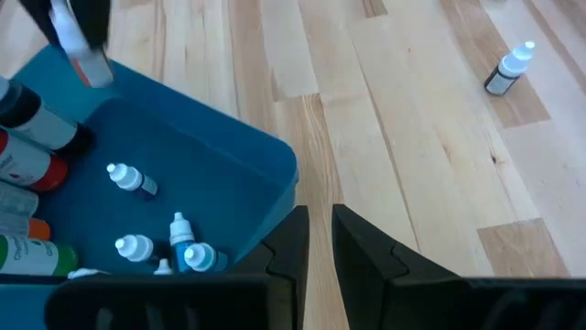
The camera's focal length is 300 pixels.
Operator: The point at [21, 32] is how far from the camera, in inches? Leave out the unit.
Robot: 14.5
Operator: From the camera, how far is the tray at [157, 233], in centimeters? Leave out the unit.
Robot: 24.2
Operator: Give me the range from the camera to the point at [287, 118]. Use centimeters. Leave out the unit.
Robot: 27.0
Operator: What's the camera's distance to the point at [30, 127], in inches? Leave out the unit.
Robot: 9.1
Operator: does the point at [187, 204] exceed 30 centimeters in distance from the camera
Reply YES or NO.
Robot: NO
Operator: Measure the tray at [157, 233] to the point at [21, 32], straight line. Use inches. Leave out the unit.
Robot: 13.5
